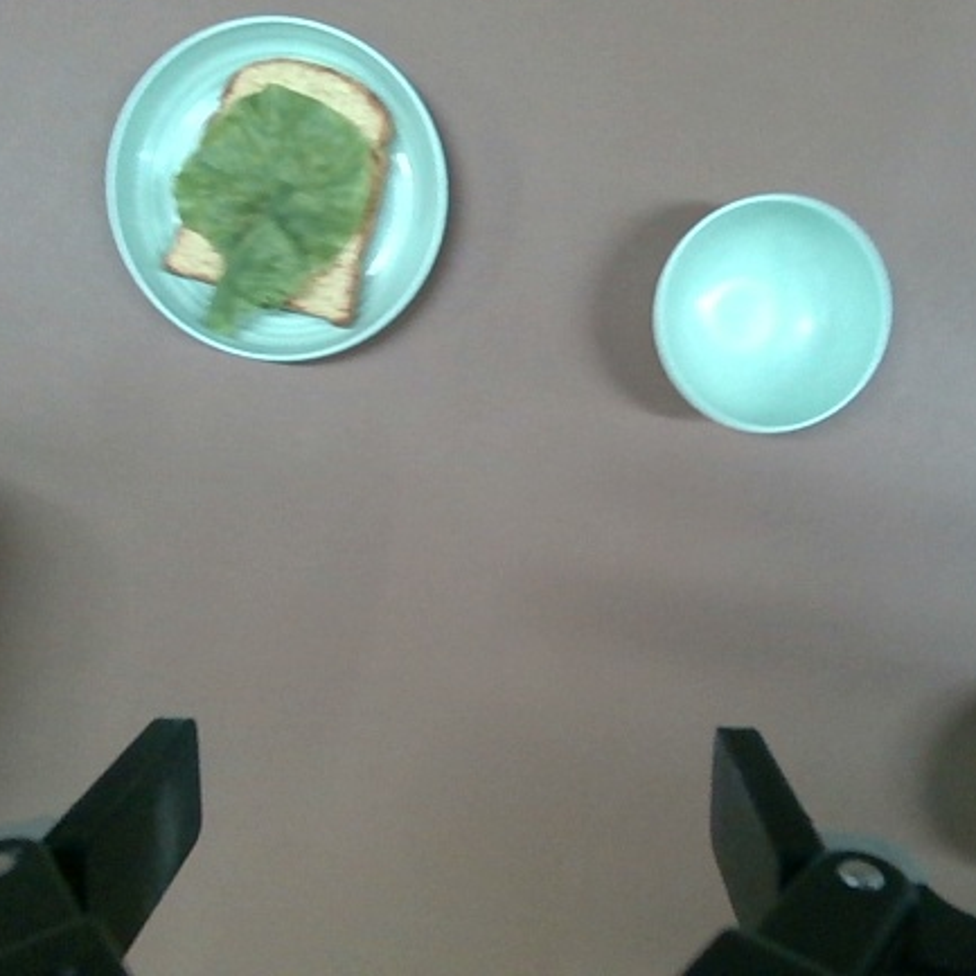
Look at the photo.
### Which direction, right or left, would a robot push the empty mint-green bowl at (774, 314) to get it to the pale green plate at (140, 120)?
Left

### For the pale green plate at (140, 120) to reach the empty mint-green bowl at (774, 314), which vertical direction in the image does it need to move?
Down

### Is the empty mint-green bowl at (774, 314) narrow enough for a parallel gripper with a 3 inches stroke?
No

